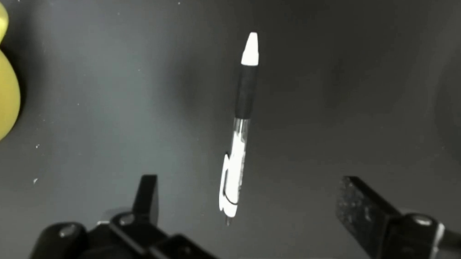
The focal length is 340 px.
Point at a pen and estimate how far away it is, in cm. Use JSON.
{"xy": [233, 167], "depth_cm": 25.0}
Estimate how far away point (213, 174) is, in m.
0.255
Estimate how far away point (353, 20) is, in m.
0.211
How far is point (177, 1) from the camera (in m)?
0.210
